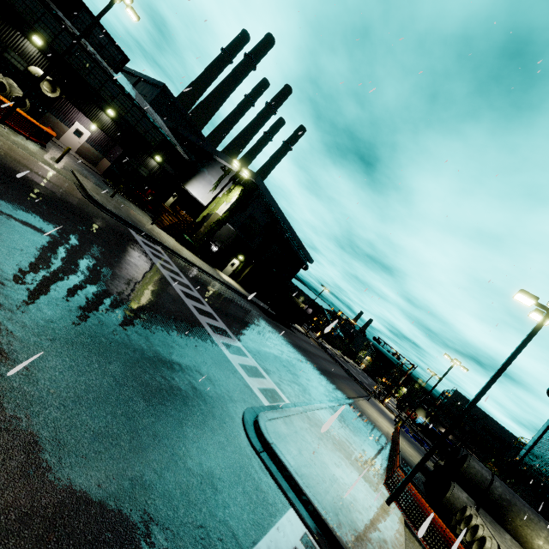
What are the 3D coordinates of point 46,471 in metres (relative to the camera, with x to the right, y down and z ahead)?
(-2.90, 2.50, 3.49)

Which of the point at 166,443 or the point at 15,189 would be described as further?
the point at 15,189

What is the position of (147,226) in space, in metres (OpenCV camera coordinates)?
(-10.46, -4.01, 22.70)

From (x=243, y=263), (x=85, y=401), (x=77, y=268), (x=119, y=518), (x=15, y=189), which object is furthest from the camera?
(x=243, y=263)

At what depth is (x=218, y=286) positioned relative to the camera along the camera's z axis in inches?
1008

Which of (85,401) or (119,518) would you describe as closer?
(119,518)

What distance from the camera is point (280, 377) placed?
15.3 metres

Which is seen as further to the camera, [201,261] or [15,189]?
[201,261]

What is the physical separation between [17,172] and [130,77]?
55.8 meters

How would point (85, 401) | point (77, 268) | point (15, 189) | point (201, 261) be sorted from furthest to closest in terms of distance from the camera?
point (201, 261), point (15, 189), point (77, 268), point (85, 401)

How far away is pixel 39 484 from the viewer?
10.9 feet

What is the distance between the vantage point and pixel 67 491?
348 centimetres

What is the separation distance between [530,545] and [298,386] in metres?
13.3

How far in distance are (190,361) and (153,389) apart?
2.47 meters

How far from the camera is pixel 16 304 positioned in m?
5.43

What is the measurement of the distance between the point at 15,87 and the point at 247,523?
27.9m

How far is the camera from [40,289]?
636 cm

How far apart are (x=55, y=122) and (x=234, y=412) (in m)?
31.0

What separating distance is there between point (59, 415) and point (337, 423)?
14059 mm

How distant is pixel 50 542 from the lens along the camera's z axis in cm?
297

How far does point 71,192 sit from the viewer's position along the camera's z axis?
1512 centimetres

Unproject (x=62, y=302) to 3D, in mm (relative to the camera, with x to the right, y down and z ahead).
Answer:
(-5070, 666, 6555)

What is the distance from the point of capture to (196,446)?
587 centimetres
